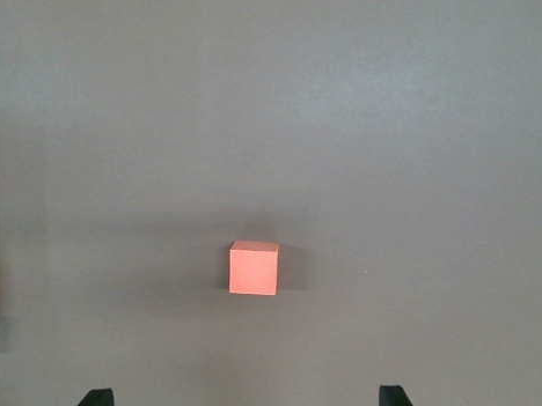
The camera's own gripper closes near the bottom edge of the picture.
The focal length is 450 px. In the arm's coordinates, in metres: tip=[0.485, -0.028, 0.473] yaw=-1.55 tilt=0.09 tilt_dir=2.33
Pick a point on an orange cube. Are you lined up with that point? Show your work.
Orange cube: pixel (253, 258)
Spot straight below the gripper: (289, 214)
Error right in the picture ≈ -0.045 m
Error up in the picture ≈ -0.050 m
Picture right, in the arm's axes = (cos(yaw), sin(yaw)) = (cos(-1.55), sin(-1.55)) = (0.021, -1.000)
Picture up, in the arm's axes = (-sin(yaw), cos(yaw)) = (1.000, 0.021)
Move = error right × picture right + error up × picture up = -0.045 × (0.021, -1.000) + (-0.050) × (1.000, 0.021) = (-0.051, 0.044) m
New position = tip + move = (0.485, -0.028) + (-0.051, 0.044) = (0.434, 0.016) m
Distance to move = √((-0.051)² + 0.044²) = 0.067 m
Lined up (within 0.02 m)? 0.067 ≥ 0.02, so no
